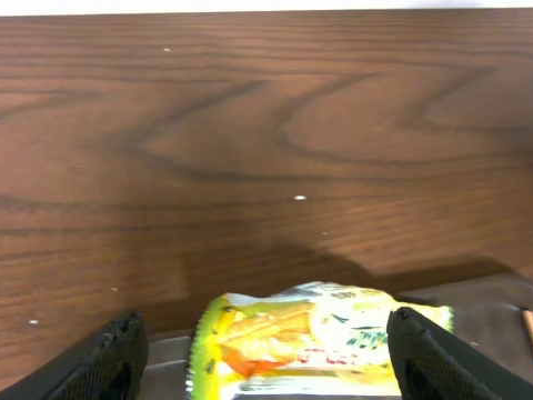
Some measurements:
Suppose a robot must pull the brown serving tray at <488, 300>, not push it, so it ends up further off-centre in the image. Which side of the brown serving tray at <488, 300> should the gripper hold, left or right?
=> right
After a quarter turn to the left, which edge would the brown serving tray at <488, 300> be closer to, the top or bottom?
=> top
